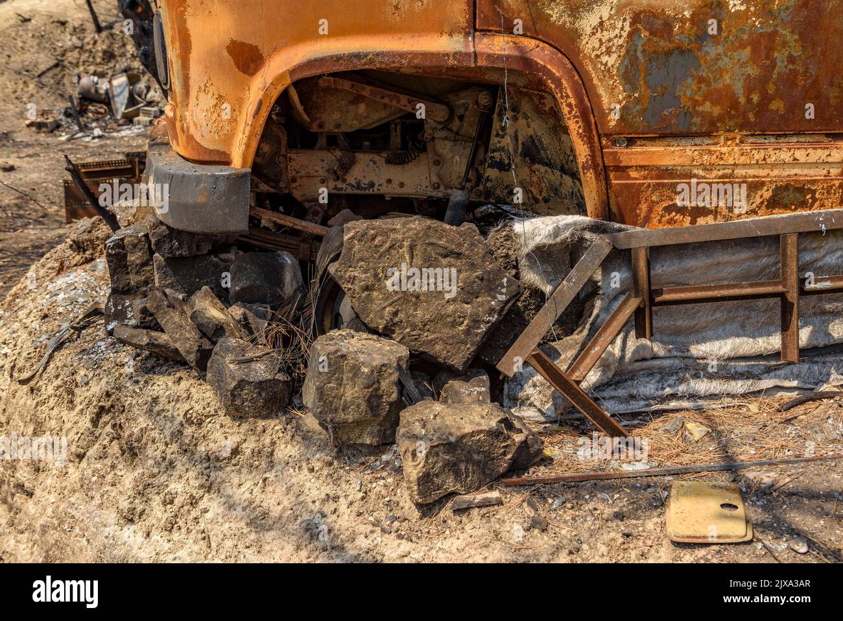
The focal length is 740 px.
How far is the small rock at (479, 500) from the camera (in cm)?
288.5
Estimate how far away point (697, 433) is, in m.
3.29
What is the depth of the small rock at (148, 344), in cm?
376.2
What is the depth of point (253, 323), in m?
3.67
